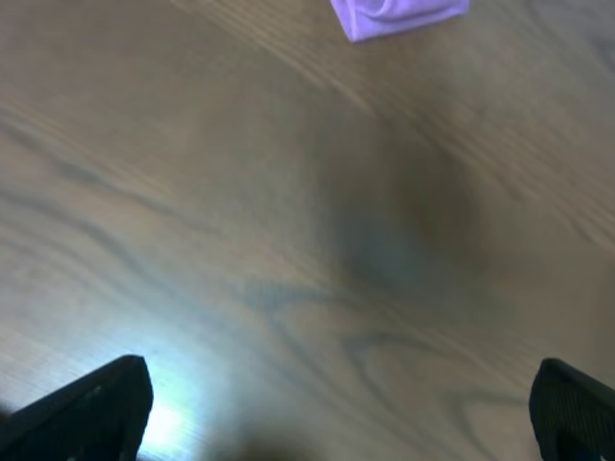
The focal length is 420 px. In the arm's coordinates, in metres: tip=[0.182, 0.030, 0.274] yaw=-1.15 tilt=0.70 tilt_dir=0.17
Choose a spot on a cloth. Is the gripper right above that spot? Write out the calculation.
Cloth: pixel (373, 18)
Spot straight below the gripper: (269, 336)
Offset right in the image ≈ 0.086 m
Offset up in the image ≈ 0.312 m
Image right, in the arm's axes = (cos(yaw), sin(yaw)) = (cos(-1.15), sin(-1.15)) = (0.408, -0.913)
Image up, in the arm's axes = (-sin(yaw), cos(yaw)) = (0.913, 0.408)
Move = offset right · image right + offset up · image up = 0.086 · (0.408, -0.913) + 0.312 · (0.913, 0.408) = (0.320, 0.049) m
Target = tip + move = (0.182, 0.030) + (0.320, 0.049) = (0.502, 0.079) m
Distance to move = √(0.320² + 0.049²) = 0.324 m
Lined up (within 0.02 m)? 0.324 ≥ 0.02, so no
